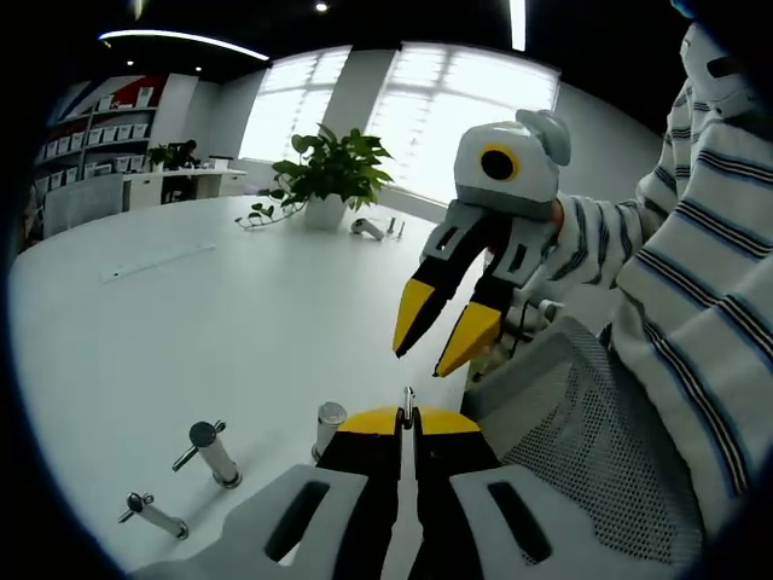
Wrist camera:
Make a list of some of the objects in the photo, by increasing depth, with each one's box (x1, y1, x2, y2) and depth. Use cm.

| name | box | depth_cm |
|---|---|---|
| silver metal cylinder | [312, 401, 347, 462] | 15.4 |
| green potted plant | [252, 124, 393, 230] | 71.3 |

